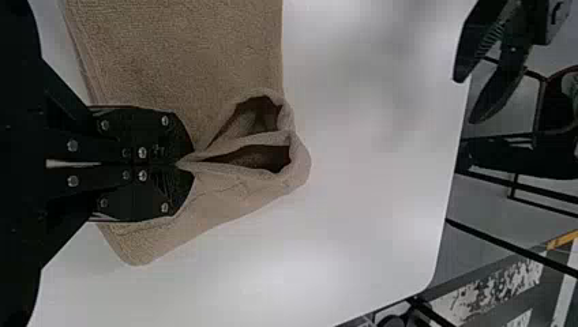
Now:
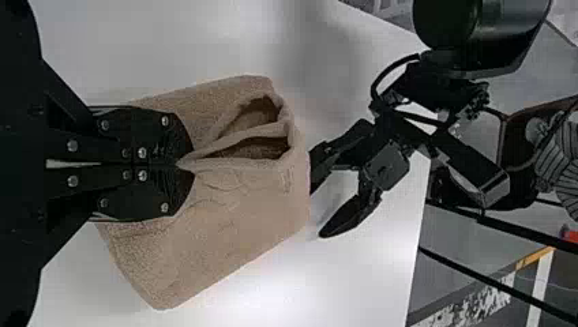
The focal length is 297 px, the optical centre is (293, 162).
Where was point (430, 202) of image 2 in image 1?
[458, 171]
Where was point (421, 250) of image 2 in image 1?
[449, 222]
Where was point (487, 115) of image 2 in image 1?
[524, 81]
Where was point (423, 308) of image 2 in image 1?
[445, 283]
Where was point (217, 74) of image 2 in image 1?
out of view
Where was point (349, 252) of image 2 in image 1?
[379, 175]
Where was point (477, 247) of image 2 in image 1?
[507, 223]
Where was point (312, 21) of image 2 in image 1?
out of view
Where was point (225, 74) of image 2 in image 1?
out of view
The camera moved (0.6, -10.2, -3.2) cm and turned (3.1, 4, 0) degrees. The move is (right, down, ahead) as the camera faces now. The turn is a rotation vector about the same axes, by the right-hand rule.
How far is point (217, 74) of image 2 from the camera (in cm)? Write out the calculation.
Same point in image 1: out of view, so can't triangulate
Depth by eye: about 31.1 cm
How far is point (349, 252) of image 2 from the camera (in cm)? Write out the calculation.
Same point in image 1: (379, 175)
Lens distortion: small
Corrected for the turn = (379, 175) rotated by (-3.1, -4, 0) degrees = (357, 191)
Parallax in y = 191 - 252 = -61 px
Pixels from centre = 191 - 162 = 29 px
Depth = (focal length * move down - pixels from centre * move ahead) / parallax = (297 * (-10.2) - 29 * (-3.2)) / (-61) = (-3029.4 - (-92.8)) / (-61) = -2936.6 / (-61) = 48.1 cm
